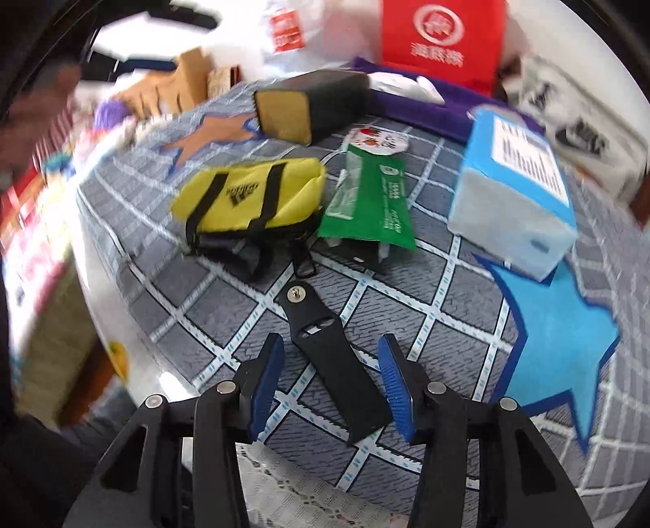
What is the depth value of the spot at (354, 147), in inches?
8.0 in.
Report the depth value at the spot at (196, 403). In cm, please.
Close to 6.1 cm.
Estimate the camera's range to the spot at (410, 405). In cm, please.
About 6.4 cm from the camera.
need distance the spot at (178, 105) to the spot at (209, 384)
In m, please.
approx 1.236 m
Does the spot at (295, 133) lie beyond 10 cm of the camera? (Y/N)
Y
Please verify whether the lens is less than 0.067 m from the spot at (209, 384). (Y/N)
N
